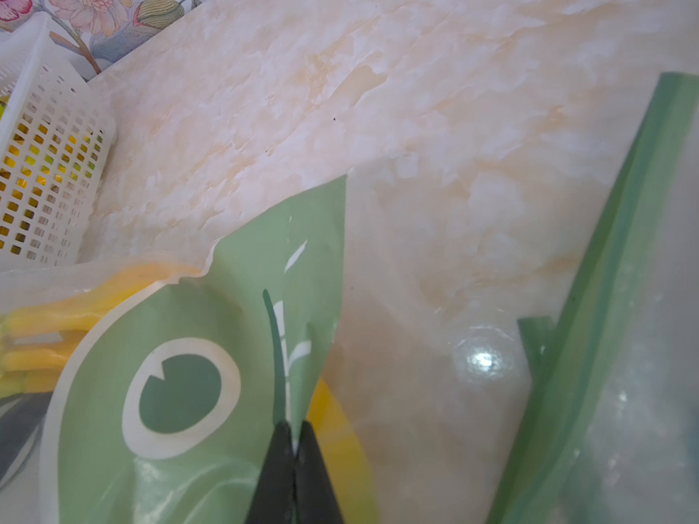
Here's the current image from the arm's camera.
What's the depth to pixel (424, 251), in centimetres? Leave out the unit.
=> 18.7
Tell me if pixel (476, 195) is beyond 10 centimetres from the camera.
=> Yes.
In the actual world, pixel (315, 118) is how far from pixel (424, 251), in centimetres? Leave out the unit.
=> 12.9
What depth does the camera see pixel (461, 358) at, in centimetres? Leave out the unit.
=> 16.6
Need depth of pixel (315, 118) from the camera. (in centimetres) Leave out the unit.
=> 24.4
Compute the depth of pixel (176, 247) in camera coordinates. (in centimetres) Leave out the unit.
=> 25.5
